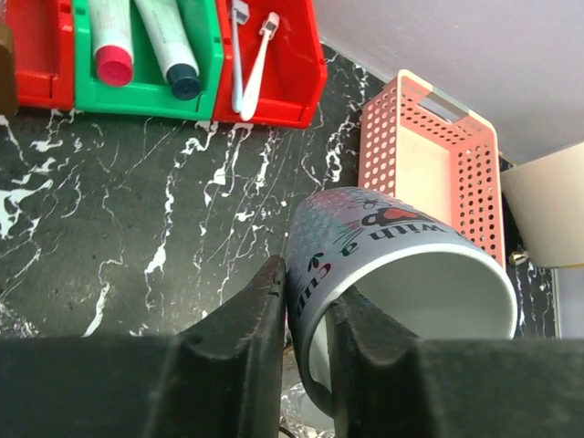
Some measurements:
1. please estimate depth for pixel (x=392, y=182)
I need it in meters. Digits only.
0.454
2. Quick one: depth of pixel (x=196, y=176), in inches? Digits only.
16.3
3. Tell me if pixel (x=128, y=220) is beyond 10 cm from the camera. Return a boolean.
True
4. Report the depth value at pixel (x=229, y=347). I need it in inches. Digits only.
2.7
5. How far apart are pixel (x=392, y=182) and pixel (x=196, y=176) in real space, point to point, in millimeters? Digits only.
219
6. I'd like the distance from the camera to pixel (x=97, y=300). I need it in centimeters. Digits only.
34.1
